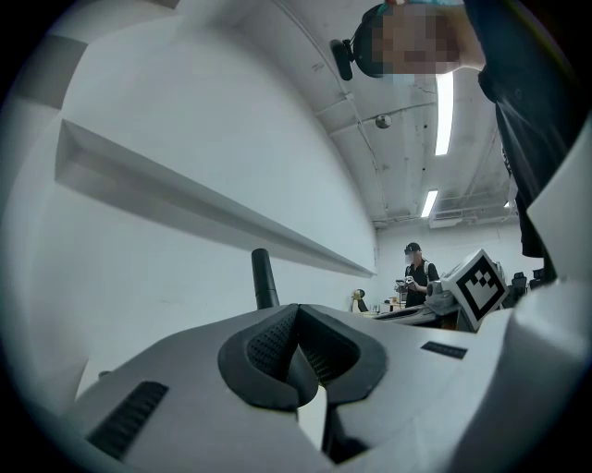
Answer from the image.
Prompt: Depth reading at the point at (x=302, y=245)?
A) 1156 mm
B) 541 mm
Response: A)

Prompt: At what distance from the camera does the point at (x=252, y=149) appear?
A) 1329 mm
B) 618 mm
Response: B)

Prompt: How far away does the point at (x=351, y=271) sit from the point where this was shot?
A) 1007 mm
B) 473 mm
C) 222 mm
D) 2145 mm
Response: D)

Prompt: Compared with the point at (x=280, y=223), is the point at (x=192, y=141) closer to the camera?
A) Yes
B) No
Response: A)

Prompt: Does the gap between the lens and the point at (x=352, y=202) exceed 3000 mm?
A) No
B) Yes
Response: A)

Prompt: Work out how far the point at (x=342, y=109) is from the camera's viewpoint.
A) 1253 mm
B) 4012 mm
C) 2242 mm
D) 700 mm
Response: A)

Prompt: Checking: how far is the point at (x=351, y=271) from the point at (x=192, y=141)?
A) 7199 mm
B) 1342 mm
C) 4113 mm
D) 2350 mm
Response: D)

